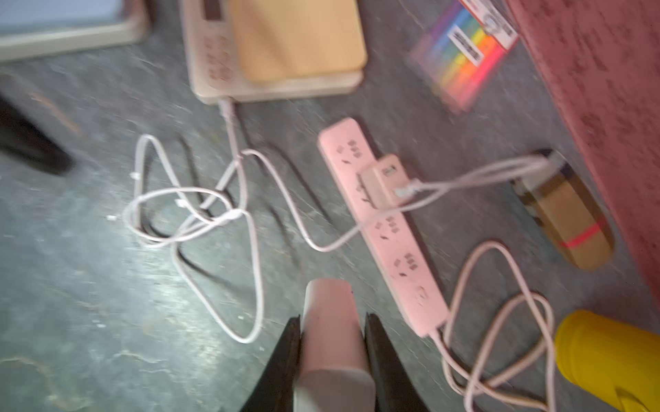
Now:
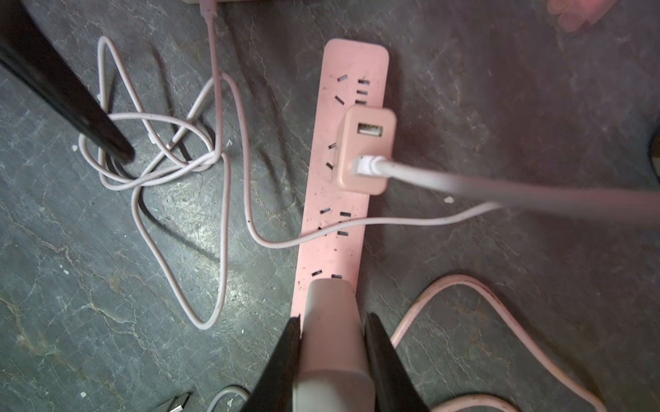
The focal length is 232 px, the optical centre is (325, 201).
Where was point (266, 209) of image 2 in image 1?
[274, 247]
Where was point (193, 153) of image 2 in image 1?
[215, 211]
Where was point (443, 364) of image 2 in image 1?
[413, 343]
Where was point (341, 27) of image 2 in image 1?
[318, 117]
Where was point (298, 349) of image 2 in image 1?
on the gripper
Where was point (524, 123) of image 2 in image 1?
[438, 169]
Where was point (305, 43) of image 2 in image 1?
[294, 127]
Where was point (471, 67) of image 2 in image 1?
[402, 137]
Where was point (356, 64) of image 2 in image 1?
[333, 144]
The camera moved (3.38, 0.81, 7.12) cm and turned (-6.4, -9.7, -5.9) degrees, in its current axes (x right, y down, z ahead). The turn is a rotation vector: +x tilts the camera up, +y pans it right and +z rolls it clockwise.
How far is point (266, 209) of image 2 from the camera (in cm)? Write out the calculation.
Match in image 1: (274, 247)
Lens distortion: small
With the camera's turn undone = (274, 247) rotated by (6.4, 9.7, 5.9) degrees = (312, 217)
Disparity in x = 312 − 266 = 46 px
Pixels from centre = 312 − 325 = -13 px
Depth = (focal length × move right − pixels from centre × move ahead) / disparity = (232 × 3.38 − (-13) × 7.12) / 46 = (784.16 − (-92.56)) / 46 = 876.72 / 46 = 19.1 cm
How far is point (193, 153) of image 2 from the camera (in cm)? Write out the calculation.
Match in image 1: (215, 211)
Lens distortion: small
With the camera's turn undone = (215, 211) rotated by (6.4, 9.7, 5.9) degrees = (260, 176)
Disparity in x = 260 − 193 = 67 px
Pixels from centre = 260 − 325 = -65 px
Depth = (focal length × move right − pixels from centre × move ahead) / disparity = (232 × 3.38 − (-65) × 7.12) / 67 = (784.16 − (-462.8)) / 67 = 1246.96 / 67 = 18.6 cm
